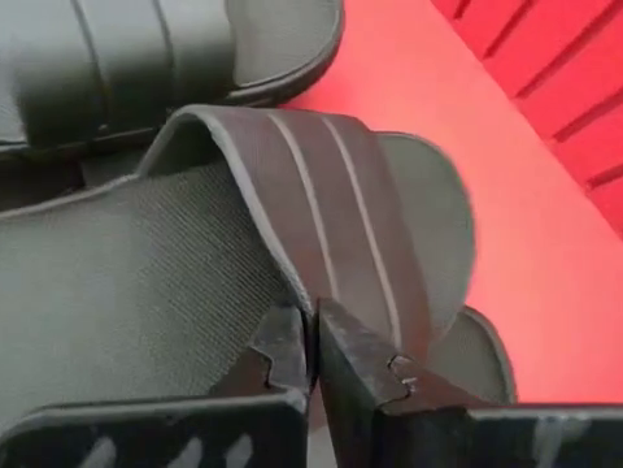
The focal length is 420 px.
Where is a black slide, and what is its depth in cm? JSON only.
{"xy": [55, 50], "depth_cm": 14.0}
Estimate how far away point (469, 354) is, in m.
0.20
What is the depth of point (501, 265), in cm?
23.8
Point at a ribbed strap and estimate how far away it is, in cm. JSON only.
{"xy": [109, 60], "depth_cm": 14.8}
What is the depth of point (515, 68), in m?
0.24
